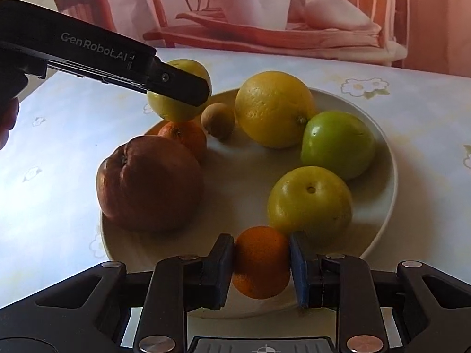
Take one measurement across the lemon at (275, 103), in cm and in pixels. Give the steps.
Physical size ~ 5.2 cm
Edge pixels: (256, 141), (291, 75)
Size in pixels = sqrt((291 - 256)**2 + (141 - 75)**2) = 75 px
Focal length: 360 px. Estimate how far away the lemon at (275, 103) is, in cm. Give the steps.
Distance from the camera = focal length * physical size / size in pixels = 360 * 5.2 / 75 = 25.0 cm
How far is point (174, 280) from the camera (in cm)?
8.2
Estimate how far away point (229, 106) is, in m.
0.291
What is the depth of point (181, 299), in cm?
7.4
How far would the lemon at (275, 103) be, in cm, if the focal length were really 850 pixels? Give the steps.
Distance from the camera = focal length * physical size / size in pixels = 850 * 5.2 / 75 = 58.9 cm
